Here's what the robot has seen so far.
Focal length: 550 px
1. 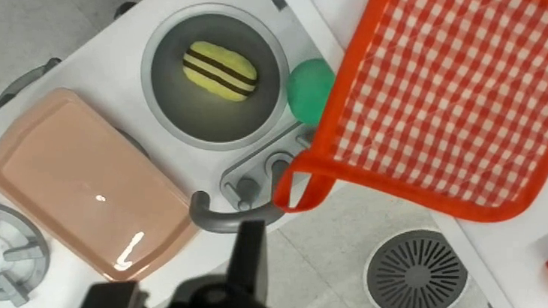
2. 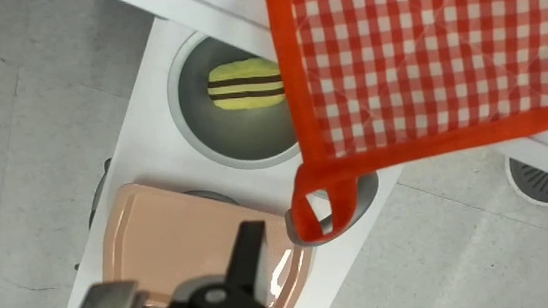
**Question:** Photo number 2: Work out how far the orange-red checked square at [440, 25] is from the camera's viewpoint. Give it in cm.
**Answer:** roughly 17.2cm

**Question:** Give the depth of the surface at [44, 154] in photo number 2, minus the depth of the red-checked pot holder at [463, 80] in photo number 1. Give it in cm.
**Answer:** 87.2cm

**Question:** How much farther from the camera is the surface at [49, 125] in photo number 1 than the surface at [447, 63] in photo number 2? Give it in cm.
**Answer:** 44.6cm

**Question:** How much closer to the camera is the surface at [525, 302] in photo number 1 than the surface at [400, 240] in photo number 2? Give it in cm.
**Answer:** 87.4cm

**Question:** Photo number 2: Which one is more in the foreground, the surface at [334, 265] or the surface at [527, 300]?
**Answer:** the surface at [334, 265]

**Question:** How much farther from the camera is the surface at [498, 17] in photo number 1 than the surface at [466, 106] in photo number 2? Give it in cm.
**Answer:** 4.2cm

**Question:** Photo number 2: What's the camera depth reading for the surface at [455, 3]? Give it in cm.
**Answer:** roughly 16.9cm

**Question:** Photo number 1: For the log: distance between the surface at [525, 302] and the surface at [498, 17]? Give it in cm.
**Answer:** roughly 14.5cm

